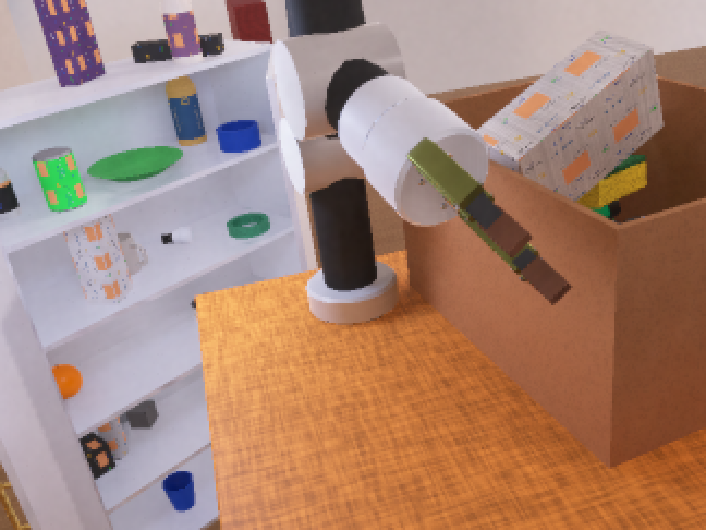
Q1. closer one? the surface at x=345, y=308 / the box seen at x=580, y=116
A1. the box seen at x=580, y=116

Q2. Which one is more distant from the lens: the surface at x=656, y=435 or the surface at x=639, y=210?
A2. the surface at x=639, y=210

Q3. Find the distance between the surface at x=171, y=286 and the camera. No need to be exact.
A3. 1701 millimetres

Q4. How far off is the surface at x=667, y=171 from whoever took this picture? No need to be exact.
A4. 899 millimetres

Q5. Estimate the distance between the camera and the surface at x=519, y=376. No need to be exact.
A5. 747 millimetres

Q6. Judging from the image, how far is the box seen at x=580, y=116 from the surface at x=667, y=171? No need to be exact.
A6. 272 millimetres

